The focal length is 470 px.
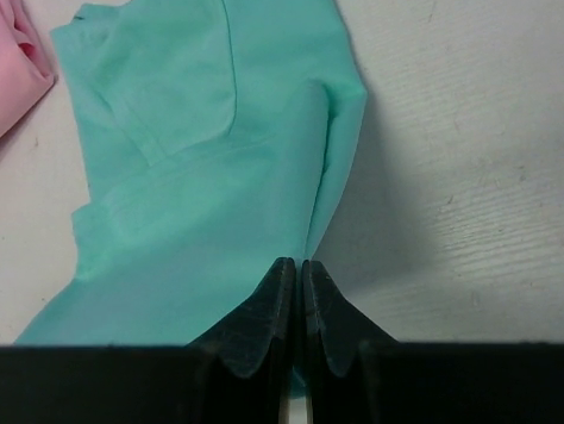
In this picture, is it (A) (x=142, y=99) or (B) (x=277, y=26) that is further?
(A) (x=142, y=99)

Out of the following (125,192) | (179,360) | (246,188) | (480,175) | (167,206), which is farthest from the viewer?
(125,192)

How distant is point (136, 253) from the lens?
33.8 centimetres

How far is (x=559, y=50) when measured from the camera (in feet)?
0.72

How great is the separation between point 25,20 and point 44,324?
0.30 metres

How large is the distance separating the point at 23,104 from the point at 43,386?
48.2cm

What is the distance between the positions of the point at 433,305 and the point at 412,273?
0.064 ft

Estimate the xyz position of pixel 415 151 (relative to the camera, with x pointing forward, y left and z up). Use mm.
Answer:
(251, -73, 33)

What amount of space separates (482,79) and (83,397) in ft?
0.82

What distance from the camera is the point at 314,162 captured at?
0.839 feet

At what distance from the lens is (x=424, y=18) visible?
10.16 inches

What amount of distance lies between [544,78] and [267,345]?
8.33 inches

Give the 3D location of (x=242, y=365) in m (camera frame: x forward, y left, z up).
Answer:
(0.068, 0.006, -0.022)

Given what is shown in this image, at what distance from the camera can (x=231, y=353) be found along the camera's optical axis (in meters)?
0.08

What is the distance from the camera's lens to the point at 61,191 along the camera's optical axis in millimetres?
416

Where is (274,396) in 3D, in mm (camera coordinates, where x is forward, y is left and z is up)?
(86, 1, -34)

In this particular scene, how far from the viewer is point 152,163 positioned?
0.35 m

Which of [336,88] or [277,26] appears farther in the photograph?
[277,26]

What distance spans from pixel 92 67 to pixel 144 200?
0.13 metres

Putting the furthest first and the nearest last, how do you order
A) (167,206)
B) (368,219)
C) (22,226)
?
(22,226) > (167,206) > (368,219)

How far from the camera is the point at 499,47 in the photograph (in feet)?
0.77

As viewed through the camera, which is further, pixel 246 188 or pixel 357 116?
pixel 246 188

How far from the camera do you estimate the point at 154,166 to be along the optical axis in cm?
34.5
